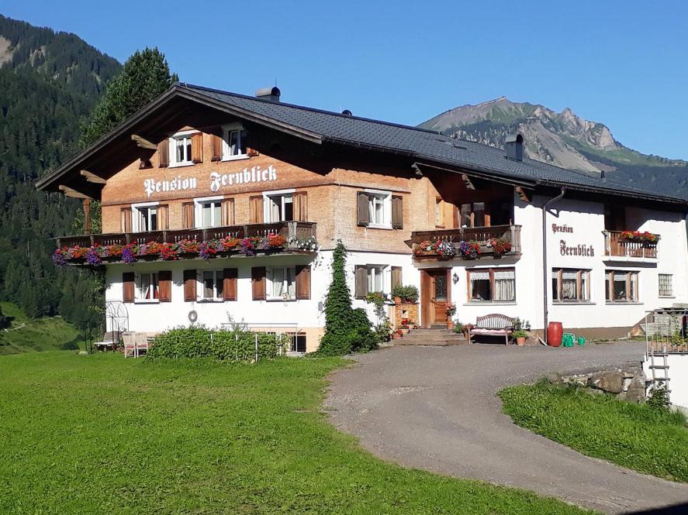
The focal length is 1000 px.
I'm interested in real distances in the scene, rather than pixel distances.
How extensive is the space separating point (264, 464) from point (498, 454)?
391 cm

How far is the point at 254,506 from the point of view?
1329cm

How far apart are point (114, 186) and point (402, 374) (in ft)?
64.2

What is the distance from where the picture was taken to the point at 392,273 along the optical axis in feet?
119

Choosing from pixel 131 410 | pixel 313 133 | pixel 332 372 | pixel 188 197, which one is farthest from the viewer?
pixel 188 197

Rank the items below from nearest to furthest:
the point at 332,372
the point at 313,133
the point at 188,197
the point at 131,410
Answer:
the point at 131,410, the point at 332,372, the point at 313,133, the point at 188,197

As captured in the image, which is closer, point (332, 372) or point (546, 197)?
point (332, 372)

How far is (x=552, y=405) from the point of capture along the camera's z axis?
20068mm

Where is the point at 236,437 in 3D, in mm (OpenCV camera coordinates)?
(-1887, 3150, 17468)

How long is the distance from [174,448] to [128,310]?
24.2 metres

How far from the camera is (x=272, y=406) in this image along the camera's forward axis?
2084 centimetres

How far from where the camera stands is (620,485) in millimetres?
14868

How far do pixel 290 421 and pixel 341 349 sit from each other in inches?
533

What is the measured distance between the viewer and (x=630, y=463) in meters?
16.4

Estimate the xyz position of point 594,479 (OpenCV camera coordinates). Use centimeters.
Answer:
(376, 334, 1510)

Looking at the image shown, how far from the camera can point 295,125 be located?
33708 mm

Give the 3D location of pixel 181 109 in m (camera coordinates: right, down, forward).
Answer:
(-6.16, -5.60, 37.74)

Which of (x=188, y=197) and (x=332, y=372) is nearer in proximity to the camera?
(x=332, y=372)

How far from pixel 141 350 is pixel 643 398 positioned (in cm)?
1853

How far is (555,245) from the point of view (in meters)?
35.7

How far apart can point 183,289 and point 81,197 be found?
752 cm

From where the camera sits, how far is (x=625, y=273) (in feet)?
130

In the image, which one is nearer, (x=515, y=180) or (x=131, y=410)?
(x=131, y=410)
